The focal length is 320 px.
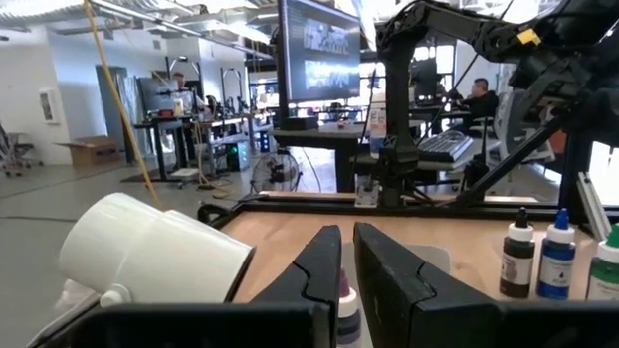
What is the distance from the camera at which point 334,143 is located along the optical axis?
1.217m

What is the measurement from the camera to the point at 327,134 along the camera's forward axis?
48.30 inches

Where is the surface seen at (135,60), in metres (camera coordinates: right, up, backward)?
(-2.839, 1.864, -5.283)

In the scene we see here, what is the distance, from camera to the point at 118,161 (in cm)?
582.5

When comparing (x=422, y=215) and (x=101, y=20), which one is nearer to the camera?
(x=422, y=215)

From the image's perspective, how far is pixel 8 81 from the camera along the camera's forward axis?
5224 millimetres

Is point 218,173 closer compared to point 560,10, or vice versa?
point 560,10

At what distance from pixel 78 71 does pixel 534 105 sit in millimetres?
6783

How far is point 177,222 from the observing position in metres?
0.309

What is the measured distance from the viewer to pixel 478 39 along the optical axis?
0.483 m

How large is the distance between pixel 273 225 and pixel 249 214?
0.103 m

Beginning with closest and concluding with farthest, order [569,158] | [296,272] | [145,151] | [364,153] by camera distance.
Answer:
[296,272] < [569,158] < [364,153] < [145,151]

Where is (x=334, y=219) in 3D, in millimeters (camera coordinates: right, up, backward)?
(58, -104, -739)

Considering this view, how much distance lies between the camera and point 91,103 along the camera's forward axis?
18.516ft

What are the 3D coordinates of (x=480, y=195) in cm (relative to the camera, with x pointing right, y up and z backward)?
(38.4, -4.8, -71.6)

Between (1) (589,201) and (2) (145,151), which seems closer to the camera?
(1) (589,201)

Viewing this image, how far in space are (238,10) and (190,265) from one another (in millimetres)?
5643

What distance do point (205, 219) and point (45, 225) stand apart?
11.638 ft

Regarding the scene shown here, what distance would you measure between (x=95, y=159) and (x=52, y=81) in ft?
4.595

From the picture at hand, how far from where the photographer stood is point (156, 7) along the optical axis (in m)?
4.842

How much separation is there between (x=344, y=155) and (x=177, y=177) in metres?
3.981

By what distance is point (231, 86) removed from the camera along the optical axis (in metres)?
5.212

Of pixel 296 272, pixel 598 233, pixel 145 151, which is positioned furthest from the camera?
pixel 145 151
